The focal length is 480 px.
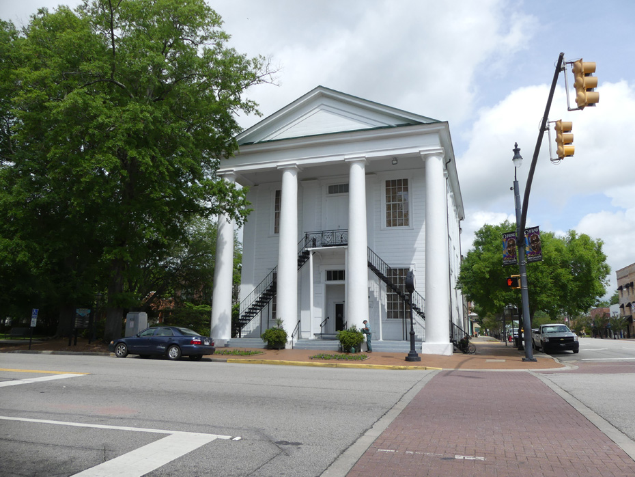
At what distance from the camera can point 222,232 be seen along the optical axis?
2533cm

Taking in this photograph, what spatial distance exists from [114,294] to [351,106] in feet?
49.7

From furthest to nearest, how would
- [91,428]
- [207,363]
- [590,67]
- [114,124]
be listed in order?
[114,124], [207,363], [590,67], [91,428]

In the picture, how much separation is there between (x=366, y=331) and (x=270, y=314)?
7799 millimetres

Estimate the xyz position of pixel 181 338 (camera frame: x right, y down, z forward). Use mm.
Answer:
(-5314, 3922, 18844)

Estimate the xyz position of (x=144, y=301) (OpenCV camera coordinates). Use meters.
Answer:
(-14.87, 5.42, 41.28)

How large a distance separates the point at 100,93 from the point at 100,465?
2023cm

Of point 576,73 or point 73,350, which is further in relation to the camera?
point 73,350

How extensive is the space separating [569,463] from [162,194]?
67.7 ft

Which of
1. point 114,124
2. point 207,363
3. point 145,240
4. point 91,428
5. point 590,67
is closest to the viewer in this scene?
point 91,428

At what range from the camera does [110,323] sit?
945 inches

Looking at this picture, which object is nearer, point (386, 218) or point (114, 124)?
point (114, 124)

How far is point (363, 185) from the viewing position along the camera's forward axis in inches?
926

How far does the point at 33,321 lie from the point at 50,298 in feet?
19.3

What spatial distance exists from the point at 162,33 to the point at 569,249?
22.2 m

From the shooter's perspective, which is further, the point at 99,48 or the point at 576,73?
the point at 99,48

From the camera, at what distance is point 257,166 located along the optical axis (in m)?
25.8

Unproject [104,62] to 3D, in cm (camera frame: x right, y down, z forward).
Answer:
(-949, -785, 2145)

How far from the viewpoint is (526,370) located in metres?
15.9

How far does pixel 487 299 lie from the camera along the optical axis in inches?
1012

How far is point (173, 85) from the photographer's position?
23.1m

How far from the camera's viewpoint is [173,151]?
905 inches

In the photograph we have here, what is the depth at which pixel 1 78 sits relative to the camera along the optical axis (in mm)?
23250
